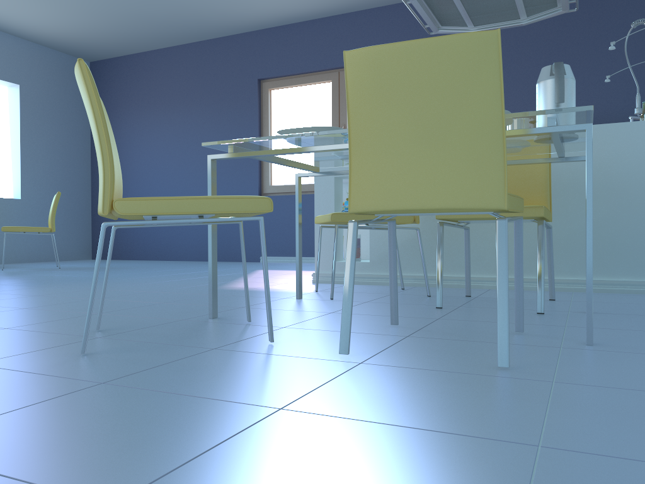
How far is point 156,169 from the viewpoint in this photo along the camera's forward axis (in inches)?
261

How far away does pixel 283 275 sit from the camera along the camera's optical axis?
13.0ft

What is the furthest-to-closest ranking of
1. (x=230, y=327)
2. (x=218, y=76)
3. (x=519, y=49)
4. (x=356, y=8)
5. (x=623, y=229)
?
1. (x=218, y=76)
2. (x=356, y=8)
3. (x=519, y=49)
4. (x=623, y=229)
5. (x=230, y=327)

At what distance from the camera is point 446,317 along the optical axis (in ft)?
6.21

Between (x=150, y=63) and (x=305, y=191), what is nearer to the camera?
(x=305, y=191)

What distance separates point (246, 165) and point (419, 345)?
194 inches

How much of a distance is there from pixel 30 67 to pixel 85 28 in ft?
3.03

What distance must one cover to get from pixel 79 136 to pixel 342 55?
3.52 m

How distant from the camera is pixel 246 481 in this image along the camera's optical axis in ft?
2.07

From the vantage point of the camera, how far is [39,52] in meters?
6.42

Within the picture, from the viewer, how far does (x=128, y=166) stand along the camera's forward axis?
6817mm

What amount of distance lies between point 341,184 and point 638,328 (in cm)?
197

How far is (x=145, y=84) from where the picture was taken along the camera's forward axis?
6.69 m

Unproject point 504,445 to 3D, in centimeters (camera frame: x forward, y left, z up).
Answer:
(74, -24, -27)

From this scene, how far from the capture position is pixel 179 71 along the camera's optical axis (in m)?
6.46

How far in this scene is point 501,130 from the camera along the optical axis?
3.89ft

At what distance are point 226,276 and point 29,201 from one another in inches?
144

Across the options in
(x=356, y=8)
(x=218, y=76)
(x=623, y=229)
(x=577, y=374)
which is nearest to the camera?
(x=577, y=374)

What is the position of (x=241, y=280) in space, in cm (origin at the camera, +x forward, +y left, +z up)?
(358, 52, -24)

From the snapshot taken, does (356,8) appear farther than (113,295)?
Yes

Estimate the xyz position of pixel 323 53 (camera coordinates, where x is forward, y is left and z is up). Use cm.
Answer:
(568, -1, 191)

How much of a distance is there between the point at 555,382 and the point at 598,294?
1.74 metres

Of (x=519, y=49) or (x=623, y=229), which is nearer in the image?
(x=623, y=229)
